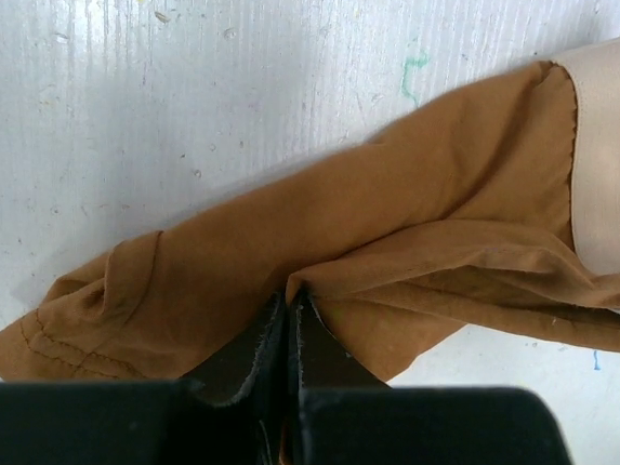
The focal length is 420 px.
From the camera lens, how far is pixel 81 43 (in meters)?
0.108

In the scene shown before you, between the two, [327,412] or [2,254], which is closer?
[327,412]

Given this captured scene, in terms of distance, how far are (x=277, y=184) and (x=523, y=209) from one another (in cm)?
9.6

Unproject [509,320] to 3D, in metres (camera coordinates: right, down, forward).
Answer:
(0.077, 0.034, 0.161)

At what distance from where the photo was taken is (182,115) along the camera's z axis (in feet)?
0.397

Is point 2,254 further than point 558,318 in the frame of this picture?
No

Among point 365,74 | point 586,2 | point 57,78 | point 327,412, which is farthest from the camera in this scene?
point 586,2

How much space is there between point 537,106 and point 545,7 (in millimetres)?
37

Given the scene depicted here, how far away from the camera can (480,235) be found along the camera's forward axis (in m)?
0.147

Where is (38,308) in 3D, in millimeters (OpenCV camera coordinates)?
(-77, 21, 119)

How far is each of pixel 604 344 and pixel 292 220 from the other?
0.436ft

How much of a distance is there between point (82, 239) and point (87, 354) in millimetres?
34

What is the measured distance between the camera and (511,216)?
159 millimetres

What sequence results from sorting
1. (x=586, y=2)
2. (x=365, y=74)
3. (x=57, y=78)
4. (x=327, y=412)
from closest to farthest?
(x=327, y=412), (x=57, y=78), (x=365, y=74), (x=586, y=2)

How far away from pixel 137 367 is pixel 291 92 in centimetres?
9.8

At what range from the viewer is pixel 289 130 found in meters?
0.133

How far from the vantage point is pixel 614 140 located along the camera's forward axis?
14.9cm

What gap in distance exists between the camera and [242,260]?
0.131 metres

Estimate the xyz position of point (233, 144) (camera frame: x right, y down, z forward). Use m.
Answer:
(-0.023, -0.027, 0.128)

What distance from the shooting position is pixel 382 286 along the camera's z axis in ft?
0.484

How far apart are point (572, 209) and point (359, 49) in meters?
0.107

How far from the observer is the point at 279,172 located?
0.446 feet

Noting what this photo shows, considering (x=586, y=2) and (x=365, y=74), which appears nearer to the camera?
(x=365, y=74)
